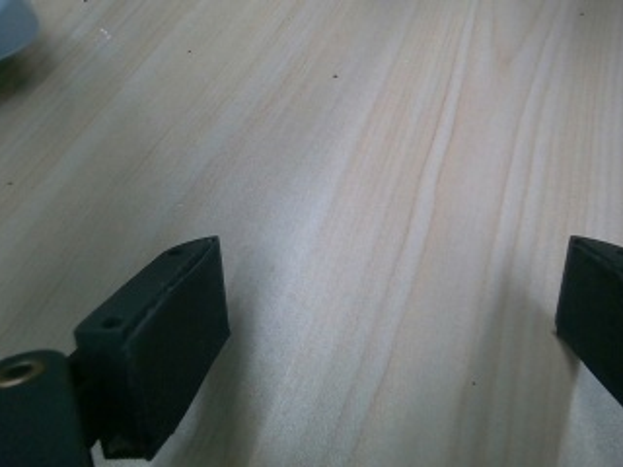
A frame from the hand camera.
1. Compare pixel x=579, y=444 with pixel x=232, y=199: which one is closer to the camera? Answer in a sentence.
Of pixel x=579, y=444 and pixel x=232, y=199, the camera is closer to pixel x=579, y=444.
2. Compare pixel x=439, y=209 with pixel x=524, y=43: which one is closer to the camera? Answer in a sentence.
Of pixel x=439, y=209 and pixel x=524, y=43, the camera is closer to pixel x=439, y=209.
3. Compare pixel x=51, y=255 with pixel x=575, y=333: which one is closer to the camera? Answer in a sentence.
Of pixel x=51, y=255 and pixel x=575, y=333, the camera is closer to pixel x=575, y=333.
4. What's the distance between pixel x=51, y=255 and pixel x=232, y=199, in inches? Answer in a sentence.
The estimated distance from pixel x=232, y=199 to pixel x=51, y=255 is 1.9 in.
5. camera to pixel x=310, y=253 distance pls
In inches, please. Answer in a sentence.
Pixel x=310, y=253 sits 4.5 in from the camera.
